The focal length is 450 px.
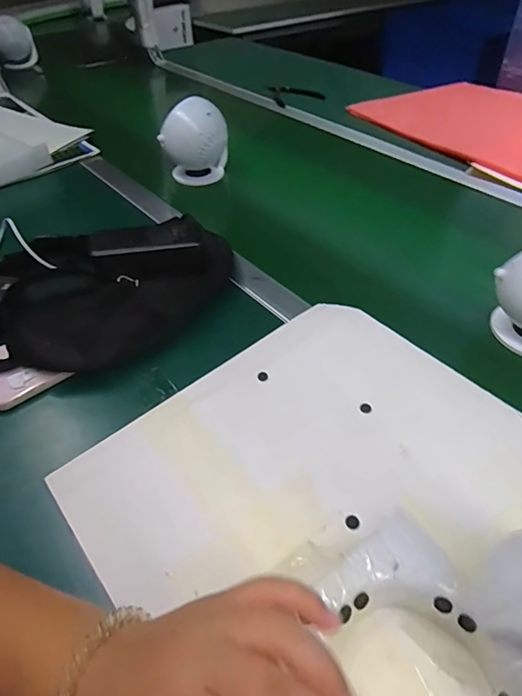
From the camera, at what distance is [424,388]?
0.431 metres

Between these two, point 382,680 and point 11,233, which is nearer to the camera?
point 382,680

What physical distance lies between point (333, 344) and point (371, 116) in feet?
2.263

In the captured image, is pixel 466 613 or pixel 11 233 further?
pixel 11 233

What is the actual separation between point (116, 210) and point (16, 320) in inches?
14.52

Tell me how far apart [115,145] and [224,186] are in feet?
3.382

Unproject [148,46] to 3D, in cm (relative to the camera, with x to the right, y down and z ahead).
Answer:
(-32.5, -87.0, 126.9)

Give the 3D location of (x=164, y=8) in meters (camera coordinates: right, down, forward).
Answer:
(-0.362, -1.282, 1.653)

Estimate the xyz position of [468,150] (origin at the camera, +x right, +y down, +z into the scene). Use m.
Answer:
(0.397, -0.380, 0.855)

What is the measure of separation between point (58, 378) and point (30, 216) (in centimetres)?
43.6

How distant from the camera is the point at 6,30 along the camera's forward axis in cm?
131.3

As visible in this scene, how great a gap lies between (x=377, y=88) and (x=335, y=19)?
1283mm

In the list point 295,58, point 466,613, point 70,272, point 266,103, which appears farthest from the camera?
point 295,58

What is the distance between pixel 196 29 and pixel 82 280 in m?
1.753

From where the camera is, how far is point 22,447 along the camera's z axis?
1.317ft

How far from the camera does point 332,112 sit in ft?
3.339

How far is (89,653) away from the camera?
221 millimetres

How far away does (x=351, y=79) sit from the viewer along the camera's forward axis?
1.090 m

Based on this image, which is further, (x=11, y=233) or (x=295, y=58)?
(x=295, y=58)

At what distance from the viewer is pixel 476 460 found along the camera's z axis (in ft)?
1.269

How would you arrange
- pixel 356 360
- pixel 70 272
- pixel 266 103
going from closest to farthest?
pixel 356 360 → pixel 70 272 → pixel 266 103

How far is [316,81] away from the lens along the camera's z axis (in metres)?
1.156

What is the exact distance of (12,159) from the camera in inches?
28.73
